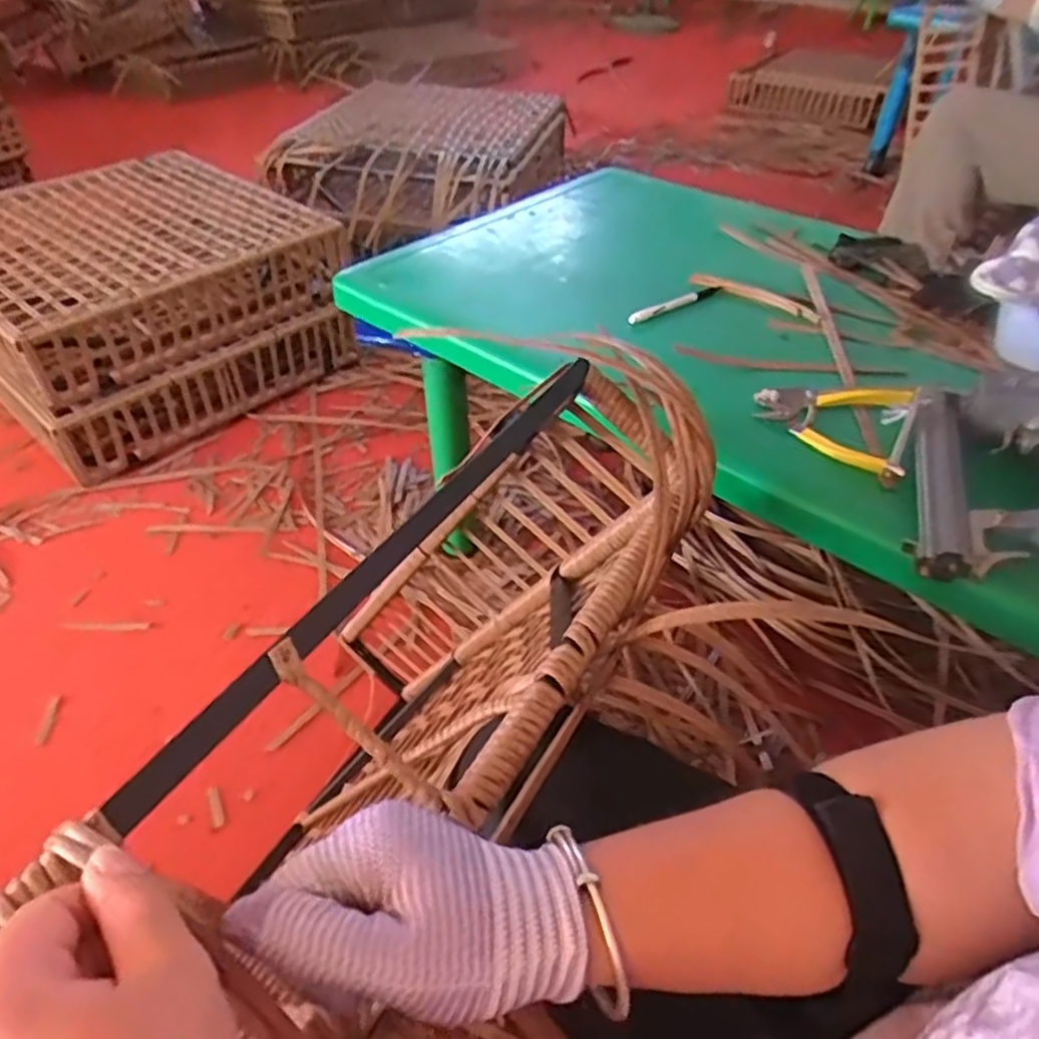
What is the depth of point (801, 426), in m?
0.622
